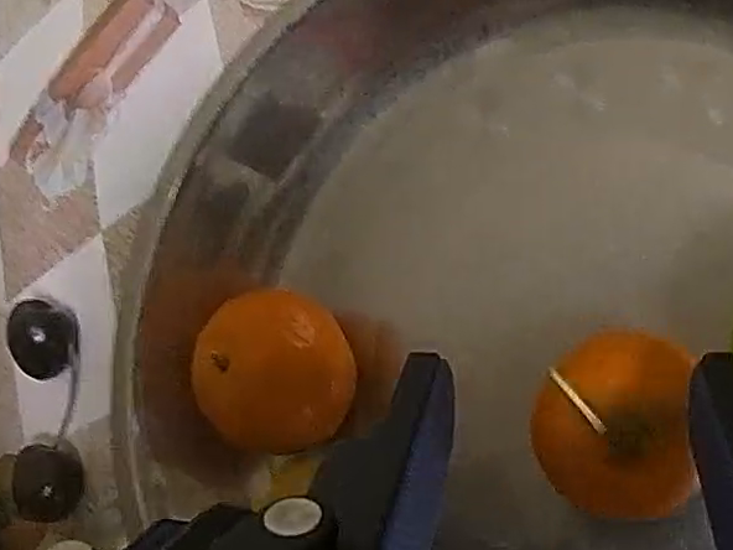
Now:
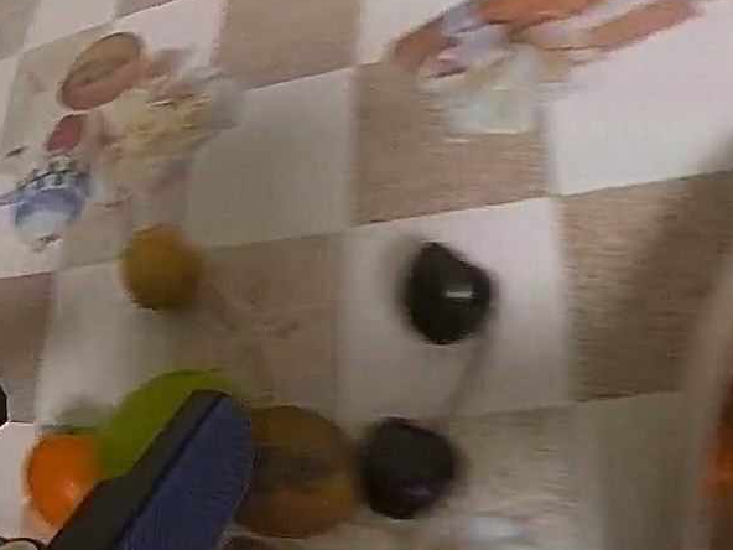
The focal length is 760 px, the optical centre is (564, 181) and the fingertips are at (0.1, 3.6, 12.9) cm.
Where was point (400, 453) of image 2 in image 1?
[27, 471]
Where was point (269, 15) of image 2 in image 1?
out of view
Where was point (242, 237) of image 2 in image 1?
out of view
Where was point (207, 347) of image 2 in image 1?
out of view
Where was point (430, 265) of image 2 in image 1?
[16, 321]
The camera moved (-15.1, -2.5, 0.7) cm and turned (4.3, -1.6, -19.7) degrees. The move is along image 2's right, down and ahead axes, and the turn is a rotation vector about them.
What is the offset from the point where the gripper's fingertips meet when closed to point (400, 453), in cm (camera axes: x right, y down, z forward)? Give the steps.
In image 1: (27, 471)
Lens distortion: too large to triangulate
Depth ≈ 18.2 cm
Right of the camera ≈ -4.2 cm
Down from the camera ≈ 6.9 cm
From the fingertips = (right, down, depth) − fingertips = (-4.2, 6.9, 18.2) − (0.1, 3.6, 12.9) = (-4.3, 3.3, 5.3) cm
Would the fingertips close on that exact spot? no
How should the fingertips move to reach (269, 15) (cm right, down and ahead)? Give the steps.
In image 1: out of view, so can't triangulate
Depth ≈ 28.5 cm
Right of the camera ≈ -11.9 cm
Down from the camera ≈ -6.7 cm
From the fingertips = (right, down, depth) − fingertips = (-11.9, -6.7, 28.5) − (0.1, 3.6, 12.9) = (-12.0, -10.3, 15.6) cm
Would the fingertips close on that exact spot? no
